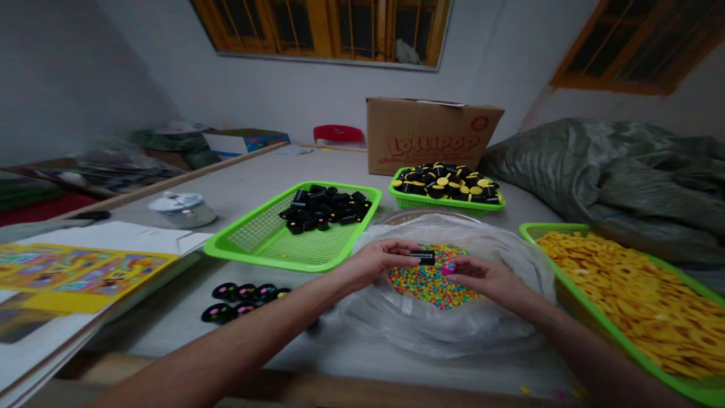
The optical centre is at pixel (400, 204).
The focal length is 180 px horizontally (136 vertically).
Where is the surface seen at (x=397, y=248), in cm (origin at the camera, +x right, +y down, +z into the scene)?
(-0.5, 9.9, 30.5)

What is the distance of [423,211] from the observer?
1.597 ft

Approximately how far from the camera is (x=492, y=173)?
952 millimetres

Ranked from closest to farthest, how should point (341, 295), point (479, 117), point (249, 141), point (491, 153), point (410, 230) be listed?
1. point (341, 295)
2. point (410, 230)
3. point (479, 117)
4. point (491, 153)
5. point (249, 141)

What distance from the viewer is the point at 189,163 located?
132.9cm

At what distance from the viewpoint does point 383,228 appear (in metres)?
0.36

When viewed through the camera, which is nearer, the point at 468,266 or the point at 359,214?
the point at 468,266

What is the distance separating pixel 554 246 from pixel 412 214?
36.2cm

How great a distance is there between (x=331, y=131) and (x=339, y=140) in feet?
0.48

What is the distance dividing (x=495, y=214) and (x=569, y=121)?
0.62 m

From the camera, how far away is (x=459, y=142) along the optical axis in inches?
27.56

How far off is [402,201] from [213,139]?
1.64m

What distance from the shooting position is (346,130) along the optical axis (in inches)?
67.86

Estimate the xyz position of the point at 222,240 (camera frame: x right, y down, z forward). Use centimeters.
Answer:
(-33.4, 9.1, 34.2)

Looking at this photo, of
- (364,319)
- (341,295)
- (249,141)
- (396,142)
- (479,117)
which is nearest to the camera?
(341,295)

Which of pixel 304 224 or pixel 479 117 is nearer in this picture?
pixel 304 224

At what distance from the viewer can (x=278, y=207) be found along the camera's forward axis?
0.48 meters

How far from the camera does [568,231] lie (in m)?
0.47

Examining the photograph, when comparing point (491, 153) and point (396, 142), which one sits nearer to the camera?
point (396, 142)

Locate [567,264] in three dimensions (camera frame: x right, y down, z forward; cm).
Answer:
(37.2, 17.9, 40.5)

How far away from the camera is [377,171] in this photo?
82.0 centimetres

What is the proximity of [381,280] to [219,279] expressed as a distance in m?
0.32

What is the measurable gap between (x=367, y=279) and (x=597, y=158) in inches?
29.36
